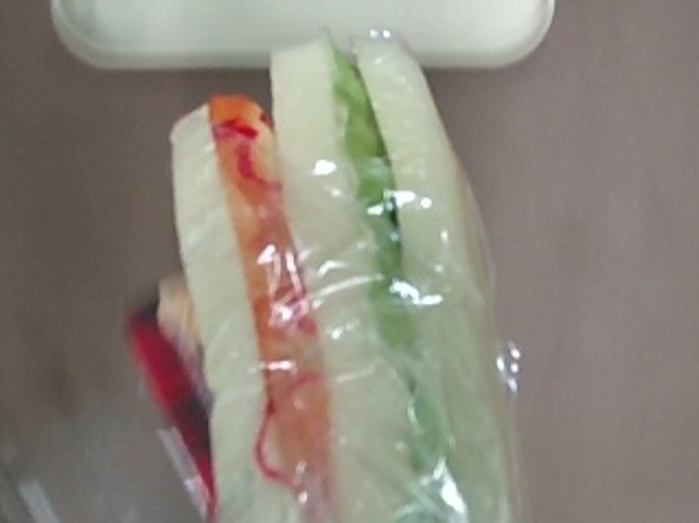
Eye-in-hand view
Query: What's the distance to the spot at column 224, row 198 from the camera position in cm? Leave out the unit.
Result: 14.3
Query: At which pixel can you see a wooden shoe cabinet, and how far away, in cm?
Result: not in this picture
Query: For this image, determine the depth of the spot at column 347, row 9. Give it in cm. Leave out the unit.
Result: 44.3
Query: Give a pixel on a sandwich, and its distance along the optical axis in cm.
Result: column 340, row 392, 12.6 centimeters
